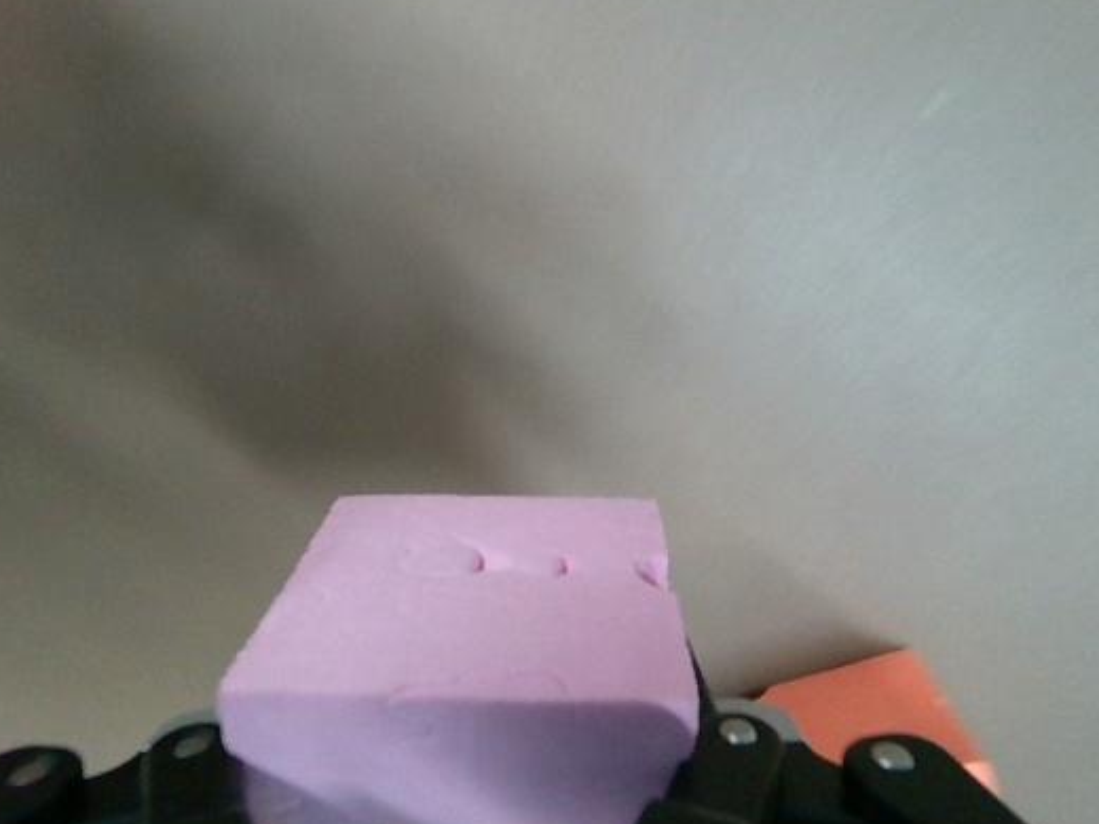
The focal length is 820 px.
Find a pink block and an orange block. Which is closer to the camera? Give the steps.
Pink block: pixel (463, 679), depth: about 10.0 cm
Orange block: pixel (886, 694), depth: about 26.3 cm
Comparison: 10.0 < 26.3
Closer: pink block
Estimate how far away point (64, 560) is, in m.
0.301
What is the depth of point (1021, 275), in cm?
25.2
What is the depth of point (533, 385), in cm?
27.2
